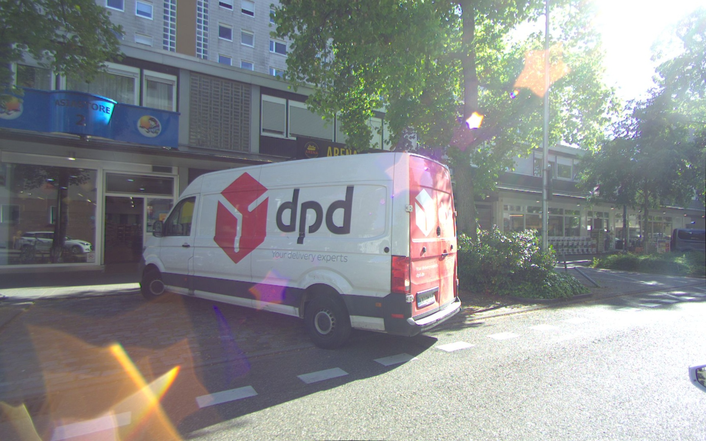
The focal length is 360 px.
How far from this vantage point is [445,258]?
5.28 metres

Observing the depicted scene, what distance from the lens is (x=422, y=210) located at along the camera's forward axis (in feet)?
15.3

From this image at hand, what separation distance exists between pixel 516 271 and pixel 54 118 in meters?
12.1

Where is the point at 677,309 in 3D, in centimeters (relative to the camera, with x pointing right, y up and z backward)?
(628, -163, -706)

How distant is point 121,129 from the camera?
997 centimetres

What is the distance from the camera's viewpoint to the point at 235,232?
5.90m

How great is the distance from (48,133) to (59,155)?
67cm

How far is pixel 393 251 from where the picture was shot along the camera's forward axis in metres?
4.29

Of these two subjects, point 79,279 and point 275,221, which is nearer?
point 275,221

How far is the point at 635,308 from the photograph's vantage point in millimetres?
7245

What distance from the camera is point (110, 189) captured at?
11935 millimetres

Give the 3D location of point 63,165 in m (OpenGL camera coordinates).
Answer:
(-9.41, 1.78, -11.65)

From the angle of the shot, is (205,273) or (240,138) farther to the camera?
(240,138)

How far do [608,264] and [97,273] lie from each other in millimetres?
19484

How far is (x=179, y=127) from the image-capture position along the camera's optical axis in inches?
499

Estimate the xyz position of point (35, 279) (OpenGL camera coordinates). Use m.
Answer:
(-7.91, -1.35, -8.94)

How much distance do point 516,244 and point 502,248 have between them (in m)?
0.34

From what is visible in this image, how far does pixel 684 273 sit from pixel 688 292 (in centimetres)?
572

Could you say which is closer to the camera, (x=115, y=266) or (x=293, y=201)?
(x=293, y=201)

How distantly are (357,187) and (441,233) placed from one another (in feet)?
4.67

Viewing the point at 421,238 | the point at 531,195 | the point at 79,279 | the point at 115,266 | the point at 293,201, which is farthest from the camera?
the point at 531,195

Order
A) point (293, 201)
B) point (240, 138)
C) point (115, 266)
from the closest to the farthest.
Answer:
point (293, 201)
point (115, 266)
point (240, 138)

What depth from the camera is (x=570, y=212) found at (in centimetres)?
2569
